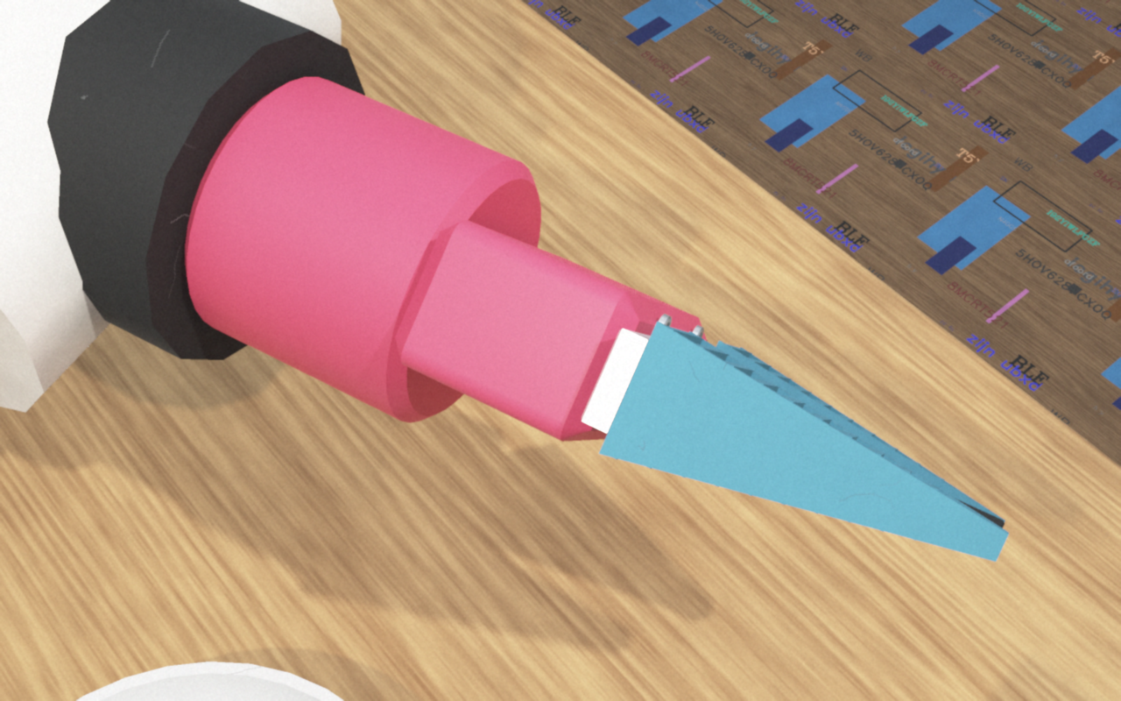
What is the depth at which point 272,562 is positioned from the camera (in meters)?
0.41

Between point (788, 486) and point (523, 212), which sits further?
point (523, 212)

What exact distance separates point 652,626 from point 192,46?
0.656 feet

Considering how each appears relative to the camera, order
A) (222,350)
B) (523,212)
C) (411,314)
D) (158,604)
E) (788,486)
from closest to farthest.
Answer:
(788,486) < (411,314) < (523,212) < (222,350) < (158,604)

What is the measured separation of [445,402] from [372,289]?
4.3 centimetres

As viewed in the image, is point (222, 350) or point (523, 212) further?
point (222, 350)

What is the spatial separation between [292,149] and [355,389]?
5.1 centimetres

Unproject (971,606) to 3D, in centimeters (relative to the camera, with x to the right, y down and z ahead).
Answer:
(11.4, 7.1, 39.0)

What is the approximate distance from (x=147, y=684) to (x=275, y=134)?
0.15m

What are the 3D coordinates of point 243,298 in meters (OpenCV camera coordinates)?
(-0.066, -0.011, 0.291)

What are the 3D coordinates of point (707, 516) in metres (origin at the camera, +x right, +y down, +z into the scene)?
(0.043, 0.049, 0.411)

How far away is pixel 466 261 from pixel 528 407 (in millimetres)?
30

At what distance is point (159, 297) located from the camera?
0.29 m

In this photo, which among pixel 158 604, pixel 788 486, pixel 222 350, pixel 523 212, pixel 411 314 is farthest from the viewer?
pixel 158 604

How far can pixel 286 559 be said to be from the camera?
1.339 feet

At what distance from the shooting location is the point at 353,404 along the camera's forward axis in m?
0.44

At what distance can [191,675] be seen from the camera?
34.9 centimetres

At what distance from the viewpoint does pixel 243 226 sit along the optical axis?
28.5 cm

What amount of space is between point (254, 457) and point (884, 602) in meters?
0.19

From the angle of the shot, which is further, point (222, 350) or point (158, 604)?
point (158, 604)

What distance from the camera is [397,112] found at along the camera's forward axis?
30.2 cm

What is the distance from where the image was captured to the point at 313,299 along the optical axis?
282 millimetres

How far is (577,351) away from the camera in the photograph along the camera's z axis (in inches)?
10.07
